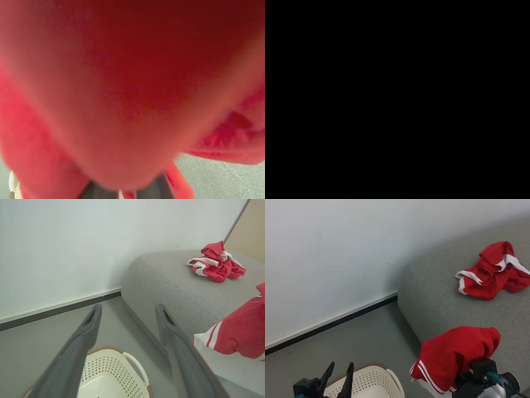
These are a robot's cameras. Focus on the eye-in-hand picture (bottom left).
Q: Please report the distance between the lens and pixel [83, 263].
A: 56 centimetres
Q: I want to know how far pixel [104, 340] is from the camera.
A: 58 centimetres
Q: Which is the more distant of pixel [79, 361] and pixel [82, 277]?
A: pixel [82, 277]
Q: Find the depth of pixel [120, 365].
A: 43 centimetres
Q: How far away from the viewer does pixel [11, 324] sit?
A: 49 centimetres
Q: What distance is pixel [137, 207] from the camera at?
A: 57 centimetres
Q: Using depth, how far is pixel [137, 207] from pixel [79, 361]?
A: 66 centimetres
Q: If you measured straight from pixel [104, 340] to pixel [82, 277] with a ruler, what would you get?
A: 30 centimetres
